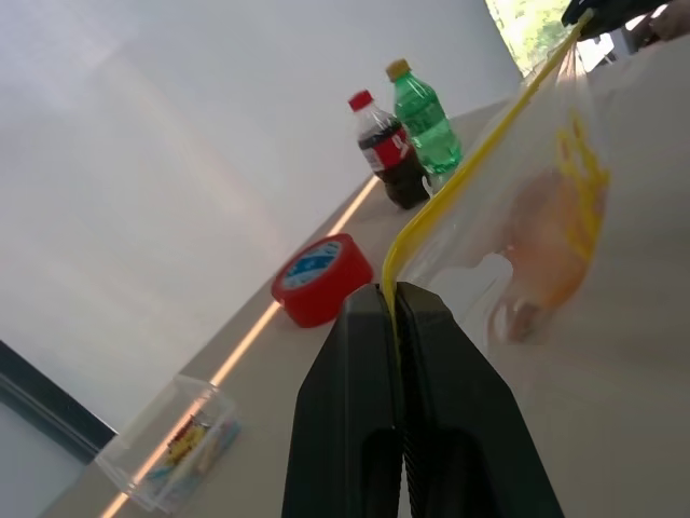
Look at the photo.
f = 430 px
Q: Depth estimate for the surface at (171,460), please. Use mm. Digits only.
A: 396
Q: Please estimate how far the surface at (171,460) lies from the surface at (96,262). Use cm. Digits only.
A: 45.2
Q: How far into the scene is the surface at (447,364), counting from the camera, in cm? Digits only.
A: 6.8
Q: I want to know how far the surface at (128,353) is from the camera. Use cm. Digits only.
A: 75.3
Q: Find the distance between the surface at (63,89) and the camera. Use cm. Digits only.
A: 67.2
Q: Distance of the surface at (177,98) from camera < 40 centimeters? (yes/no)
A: no
